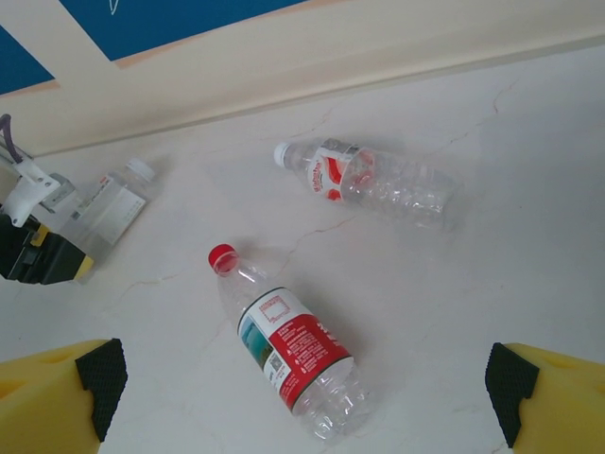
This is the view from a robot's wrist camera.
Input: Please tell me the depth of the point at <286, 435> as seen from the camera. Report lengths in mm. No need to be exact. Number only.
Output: 327
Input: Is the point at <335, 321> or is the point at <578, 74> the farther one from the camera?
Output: point at <578, 74>
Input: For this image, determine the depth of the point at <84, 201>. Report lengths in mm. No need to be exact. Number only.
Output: 530
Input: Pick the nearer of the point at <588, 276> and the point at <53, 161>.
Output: point at <588, 276>
